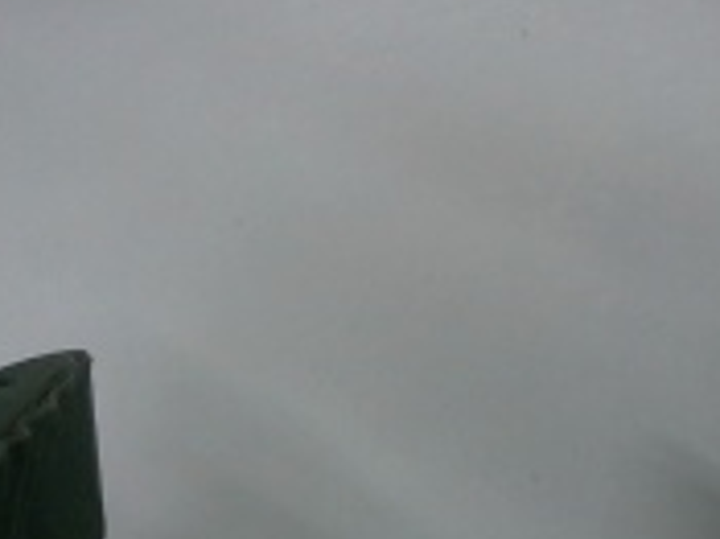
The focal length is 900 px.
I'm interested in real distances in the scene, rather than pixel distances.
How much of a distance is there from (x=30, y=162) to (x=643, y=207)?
0.093m

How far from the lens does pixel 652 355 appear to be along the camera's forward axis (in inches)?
4.71

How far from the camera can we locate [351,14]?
0.152 metres

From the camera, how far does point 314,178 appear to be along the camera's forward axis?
0.447ft

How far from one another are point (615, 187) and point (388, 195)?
33 mm

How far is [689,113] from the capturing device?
0.139 m

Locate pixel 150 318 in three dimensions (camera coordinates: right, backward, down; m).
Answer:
(-0.030, -0.126, 0.007)

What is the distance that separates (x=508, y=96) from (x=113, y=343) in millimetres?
71

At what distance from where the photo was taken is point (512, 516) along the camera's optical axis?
11.0 centimetres

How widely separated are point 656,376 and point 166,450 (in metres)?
0.066

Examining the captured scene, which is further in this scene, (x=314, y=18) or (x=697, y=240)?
(x=314, y=18)

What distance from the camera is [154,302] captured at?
0.127 meters

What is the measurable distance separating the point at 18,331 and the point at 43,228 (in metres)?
0.017

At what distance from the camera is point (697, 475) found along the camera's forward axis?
0.367 ft

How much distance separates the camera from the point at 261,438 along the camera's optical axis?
0.383 ft

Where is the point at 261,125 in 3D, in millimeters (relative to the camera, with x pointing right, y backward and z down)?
(-15, -142, -22)

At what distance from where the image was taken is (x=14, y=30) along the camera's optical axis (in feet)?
0.506

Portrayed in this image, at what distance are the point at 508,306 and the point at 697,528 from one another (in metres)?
0.038

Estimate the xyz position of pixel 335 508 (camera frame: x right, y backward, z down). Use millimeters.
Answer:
(-3, -112, 30)

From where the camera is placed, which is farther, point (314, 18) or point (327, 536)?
point (314, 18)

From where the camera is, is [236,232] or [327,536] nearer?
[327,536]
